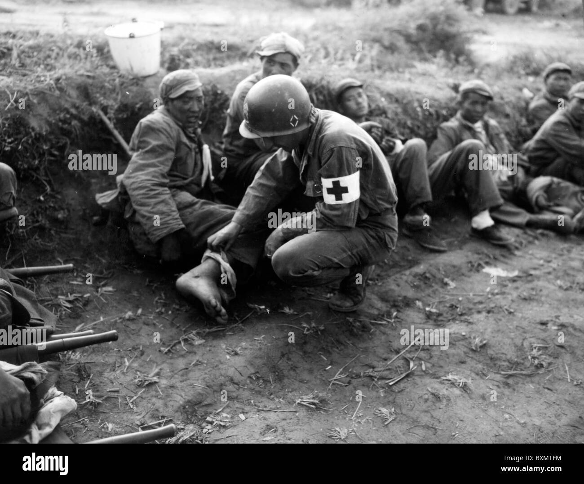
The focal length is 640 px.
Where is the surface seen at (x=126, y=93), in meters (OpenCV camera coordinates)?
(-1.53, -1.37, 5.94)

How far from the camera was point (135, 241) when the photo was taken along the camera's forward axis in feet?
16.6

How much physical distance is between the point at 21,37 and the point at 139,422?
14.6 ft

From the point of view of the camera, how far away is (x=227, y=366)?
4.17 metres

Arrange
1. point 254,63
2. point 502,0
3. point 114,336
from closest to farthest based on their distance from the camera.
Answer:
1. point 114,336
2. point 254,63
3. point 502,0

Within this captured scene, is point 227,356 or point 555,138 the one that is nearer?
point 227,356

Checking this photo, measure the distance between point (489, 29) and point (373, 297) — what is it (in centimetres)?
788

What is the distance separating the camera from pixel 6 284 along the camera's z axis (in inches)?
141

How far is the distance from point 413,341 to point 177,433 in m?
1.87

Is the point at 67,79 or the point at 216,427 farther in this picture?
the point at 67,79

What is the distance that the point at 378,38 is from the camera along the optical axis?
28.5 ft

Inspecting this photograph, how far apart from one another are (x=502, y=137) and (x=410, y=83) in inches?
50.5

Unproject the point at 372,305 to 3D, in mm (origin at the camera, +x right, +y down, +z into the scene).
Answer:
(632, 504, 5078)

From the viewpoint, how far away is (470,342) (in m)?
4.66

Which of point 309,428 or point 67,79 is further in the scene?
point 67,79

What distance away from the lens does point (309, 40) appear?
8266 mm

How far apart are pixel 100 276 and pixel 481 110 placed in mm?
4126

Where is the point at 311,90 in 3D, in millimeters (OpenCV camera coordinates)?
(195, -1548, 6582)

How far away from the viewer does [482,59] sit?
31.0 feet

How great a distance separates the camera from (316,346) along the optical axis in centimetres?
453

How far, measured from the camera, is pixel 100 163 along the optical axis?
574cm

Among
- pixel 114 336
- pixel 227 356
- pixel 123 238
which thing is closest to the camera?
pixel 114 336

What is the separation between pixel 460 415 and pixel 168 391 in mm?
1785
